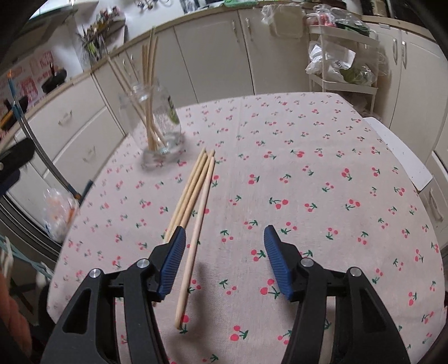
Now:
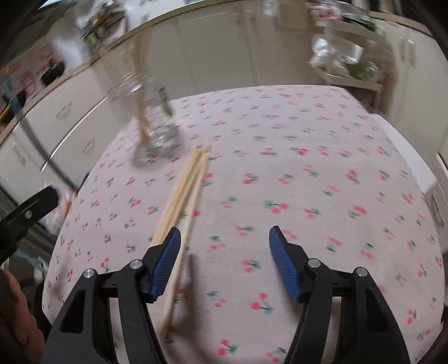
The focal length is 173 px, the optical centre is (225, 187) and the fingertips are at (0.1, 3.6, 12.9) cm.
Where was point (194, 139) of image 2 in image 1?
[200, 145]
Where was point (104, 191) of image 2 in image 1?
[113, 194]
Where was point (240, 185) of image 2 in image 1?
[244, 185]
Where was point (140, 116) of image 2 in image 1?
[148, 123]
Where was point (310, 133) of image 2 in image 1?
[308, 137]
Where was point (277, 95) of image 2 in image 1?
[277, 103]
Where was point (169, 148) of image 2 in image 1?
[176, 154]
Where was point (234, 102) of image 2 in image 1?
[236, 110]
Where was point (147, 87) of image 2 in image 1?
[154, 96]
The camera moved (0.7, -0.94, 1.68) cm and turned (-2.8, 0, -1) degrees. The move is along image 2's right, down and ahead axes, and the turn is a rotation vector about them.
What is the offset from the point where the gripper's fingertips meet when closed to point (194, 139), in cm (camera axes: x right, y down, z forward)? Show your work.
Same point in image 1: (200, 145)
Lens distortion: small
Without the rotation = (200, 145) rotated by (2.8, 0, 1) degrees = (200, 135)
Disparity in x = 200 − 194 = 6 px, too small to triangulate
Estimated depth ≈ 24.0 cm
Right of the camera ≈ -4.5 cm
Down from the camera ≈ -6.9 cm
Offset = (right, down, depth) − fingertips = (-4.5, -6.9, 24.0) − (0.1, 3.6, 12.9) = (-4.6, -10.5, 11.1) cm
Between the fingers? no
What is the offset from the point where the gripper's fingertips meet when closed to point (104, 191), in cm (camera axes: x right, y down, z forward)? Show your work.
Same point in image 1: (113, 194)
Lens distortion: too large to triangulate
Estimated depth ≈ 21.2 cm
Right of the camera ≈ -18.1 cm
Down from the camera ≈ 0.6 cm
Offset = (right, down, depth) − fingertips = (-18.1, 0.6, 21.2) − (0.1, 3.6, 12.9) = (-18.2, -3.0, 8.3) cm
Between the fingers? no
